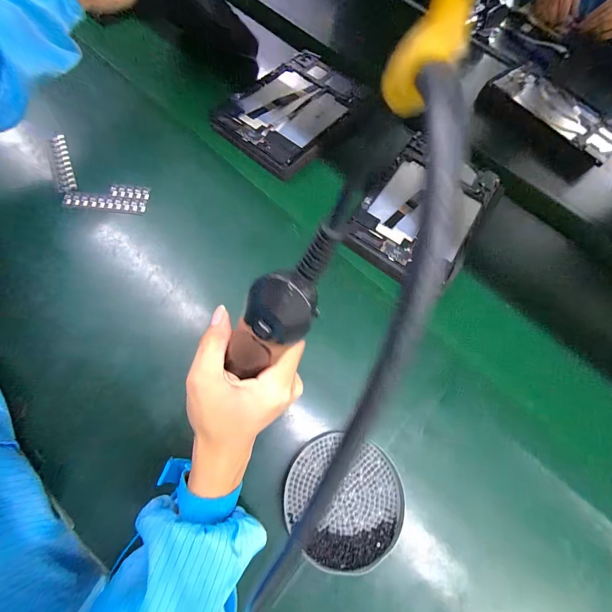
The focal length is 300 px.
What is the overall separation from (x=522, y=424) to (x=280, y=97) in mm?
573

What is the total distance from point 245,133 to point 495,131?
47.5 centimetres

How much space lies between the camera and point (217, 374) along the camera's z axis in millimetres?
210

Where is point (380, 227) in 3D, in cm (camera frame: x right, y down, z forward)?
(9.8, -10.4, 39.6)

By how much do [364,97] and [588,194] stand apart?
450mm

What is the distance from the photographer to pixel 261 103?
0.452 m

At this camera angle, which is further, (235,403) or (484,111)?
(484,111)

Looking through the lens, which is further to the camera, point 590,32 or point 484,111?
point 590,32

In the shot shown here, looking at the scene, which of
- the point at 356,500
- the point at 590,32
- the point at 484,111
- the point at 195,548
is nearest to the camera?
the point at 195,548

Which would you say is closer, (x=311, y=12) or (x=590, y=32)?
(x=590, y=32)

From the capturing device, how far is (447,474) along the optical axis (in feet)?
1.262

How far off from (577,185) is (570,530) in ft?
1.785

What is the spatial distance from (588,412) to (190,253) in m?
0.652

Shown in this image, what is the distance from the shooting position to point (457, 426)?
0.406 meters

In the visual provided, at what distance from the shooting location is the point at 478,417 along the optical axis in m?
0.403

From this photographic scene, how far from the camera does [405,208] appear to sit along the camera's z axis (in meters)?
0.408

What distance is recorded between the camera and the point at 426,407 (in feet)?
1.389

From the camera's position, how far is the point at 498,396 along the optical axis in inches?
15.98

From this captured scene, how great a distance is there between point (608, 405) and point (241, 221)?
58.6 cm

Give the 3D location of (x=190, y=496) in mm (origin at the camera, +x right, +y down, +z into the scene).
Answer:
(-83, 137, 216)

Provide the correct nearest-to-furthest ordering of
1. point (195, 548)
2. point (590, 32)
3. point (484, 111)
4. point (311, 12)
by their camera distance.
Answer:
point (195, 548) < point (484, 111) < point (590, 32) < point (311, 12)

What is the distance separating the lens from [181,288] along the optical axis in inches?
23.31

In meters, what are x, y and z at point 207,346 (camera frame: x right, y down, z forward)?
(-0.069, 0.028, 0.210)
